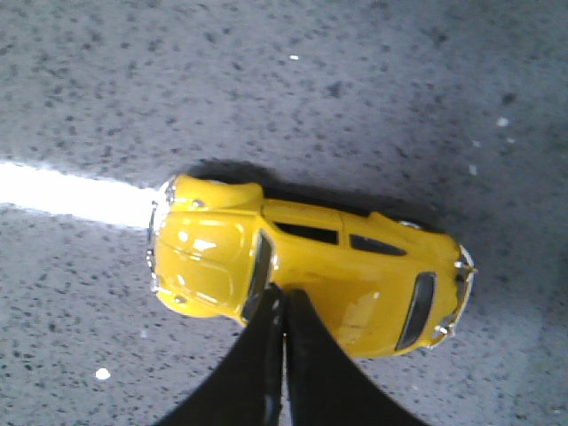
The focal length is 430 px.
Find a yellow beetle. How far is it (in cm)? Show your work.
Pixel: (387, 283)
Endpoints: (149, 231), (463, 308)
Size in the image = sqrt((463 - 149)**2 + (308 - 231)**2) = 323 px
Physical size ~ 10.5 cm
Depth = focal length * physical size / size in the image = 430 * 10.5 / 323 = 14.0 cm
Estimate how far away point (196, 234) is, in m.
0.131
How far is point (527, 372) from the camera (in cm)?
17.3
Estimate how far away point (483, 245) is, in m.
0.163
